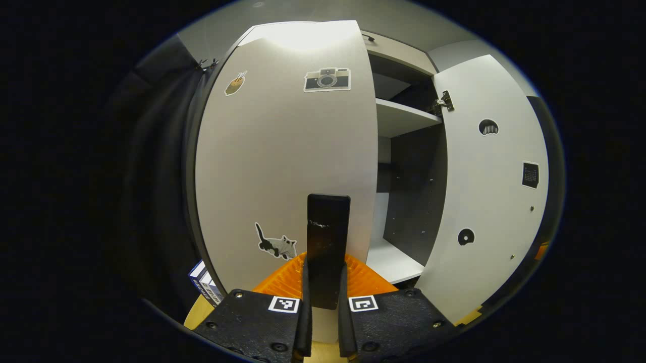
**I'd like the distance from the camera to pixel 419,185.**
15.6 inches

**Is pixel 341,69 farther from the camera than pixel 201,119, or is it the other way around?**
Pixel 201,119

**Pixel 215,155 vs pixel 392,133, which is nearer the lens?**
Pixel 215,155

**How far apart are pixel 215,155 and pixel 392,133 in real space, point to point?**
19.7 inches

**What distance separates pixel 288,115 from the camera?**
6.2 inches

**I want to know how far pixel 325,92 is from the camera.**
5.8 inches

